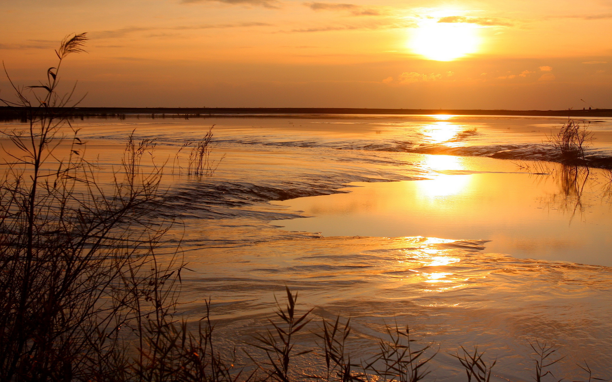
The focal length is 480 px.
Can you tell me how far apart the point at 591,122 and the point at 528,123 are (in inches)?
261

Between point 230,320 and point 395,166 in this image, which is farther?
point 395,166

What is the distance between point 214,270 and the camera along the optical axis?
6035 millimetres

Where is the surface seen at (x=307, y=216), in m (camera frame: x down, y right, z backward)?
(0.52, 0.03, -10.02)

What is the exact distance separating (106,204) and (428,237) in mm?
5946

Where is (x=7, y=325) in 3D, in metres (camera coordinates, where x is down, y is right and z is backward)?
(0.85, -1.89, -3.06)

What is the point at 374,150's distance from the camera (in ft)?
84.2

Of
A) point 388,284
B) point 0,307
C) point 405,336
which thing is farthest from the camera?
point 388,284

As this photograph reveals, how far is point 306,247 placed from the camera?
23.9 feet

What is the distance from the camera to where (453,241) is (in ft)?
26.1

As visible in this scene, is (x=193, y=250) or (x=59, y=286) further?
(x=193, y=250)

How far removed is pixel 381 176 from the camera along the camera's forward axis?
16.2 metres

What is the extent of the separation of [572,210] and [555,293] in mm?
6795

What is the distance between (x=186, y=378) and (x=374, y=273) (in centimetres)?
381

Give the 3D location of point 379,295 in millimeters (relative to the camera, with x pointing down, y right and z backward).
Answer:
(1157, 804, -5320)

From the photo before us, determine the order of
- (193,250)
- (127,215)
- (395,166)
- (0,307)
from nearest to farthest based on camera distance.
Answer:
(0,307) → (193,250) → (127,215) → (395,166)

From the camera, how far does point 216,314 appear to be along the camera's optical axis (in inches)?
186

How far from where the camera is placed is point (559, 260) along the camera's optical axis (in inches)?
278

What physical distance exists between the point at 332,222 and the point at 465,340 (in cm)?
531

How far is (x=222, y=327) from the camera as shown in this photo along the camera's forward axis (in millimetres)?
4445

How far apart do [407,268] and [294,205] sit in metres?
5.04

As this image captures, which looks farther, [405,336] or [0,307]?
[405,336]

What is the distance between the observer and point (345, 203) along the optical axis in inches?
456
